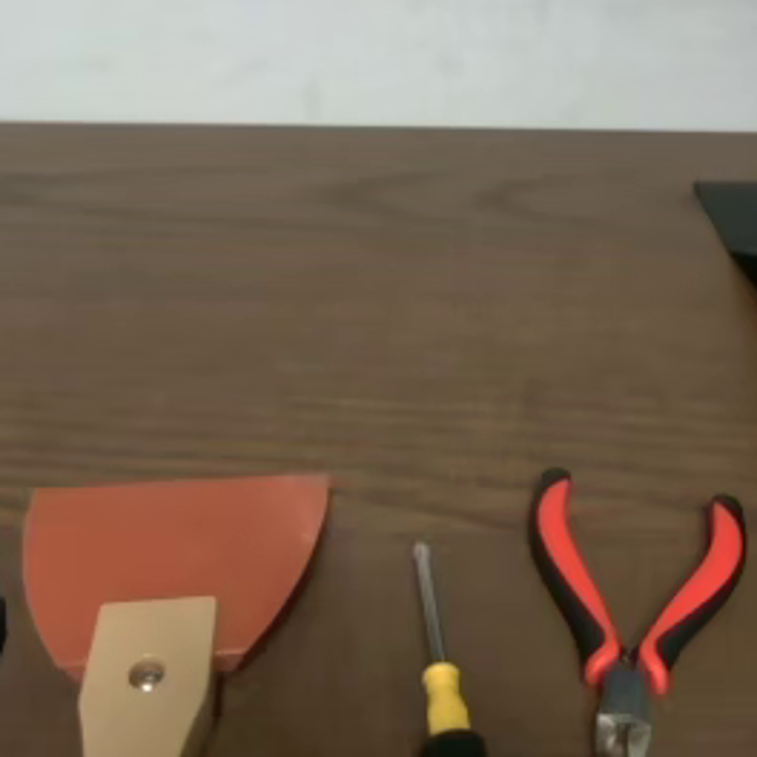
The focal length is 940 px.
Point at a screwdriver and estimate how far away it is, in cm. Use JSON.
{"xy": [445, 715], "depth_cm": 25.3}
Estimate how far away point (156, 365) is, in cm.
40.1
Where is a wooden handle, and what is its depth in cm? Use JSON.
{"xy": [147, 681], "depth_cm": 25.7}
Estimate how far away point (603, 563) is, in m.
0.314
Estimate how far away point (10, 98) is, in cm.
64.6
